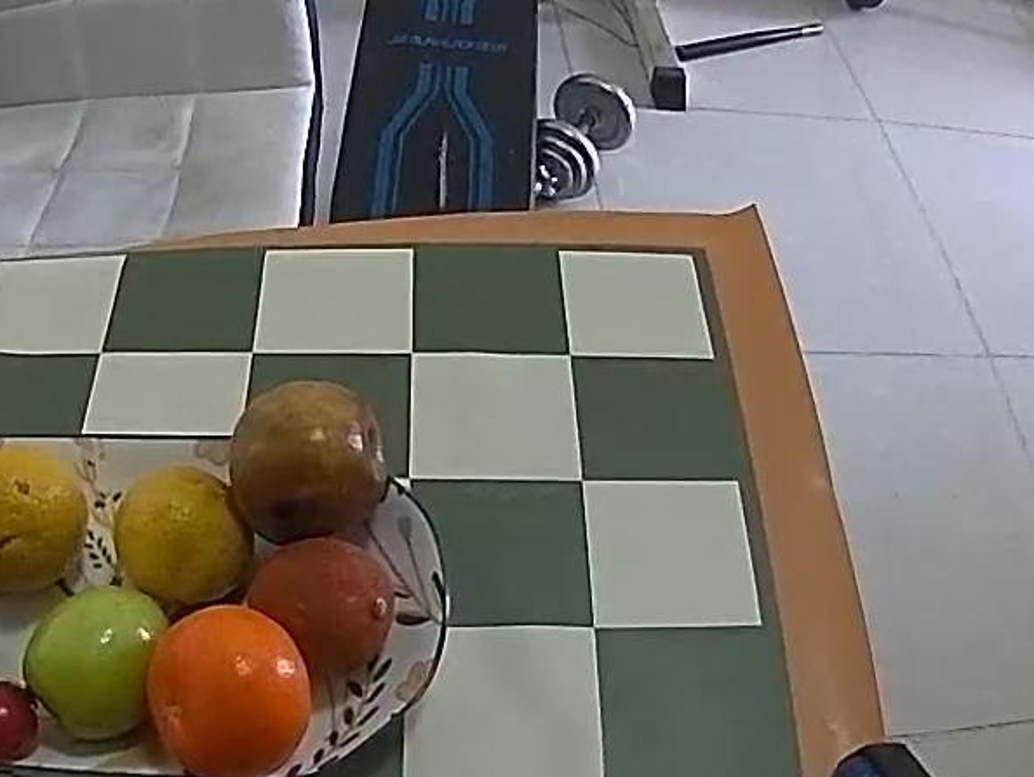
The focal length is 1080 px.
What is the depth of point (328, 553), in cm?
40.8
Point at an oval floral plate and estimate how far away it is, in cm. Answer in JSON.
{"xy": [357, 704], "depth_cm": 41.6}
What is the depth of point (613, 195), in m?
1.703
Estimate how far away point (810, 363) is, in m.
1.479
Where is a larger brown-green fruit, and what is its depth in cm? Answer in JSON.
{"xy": [308, 467], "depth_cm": 41.1}
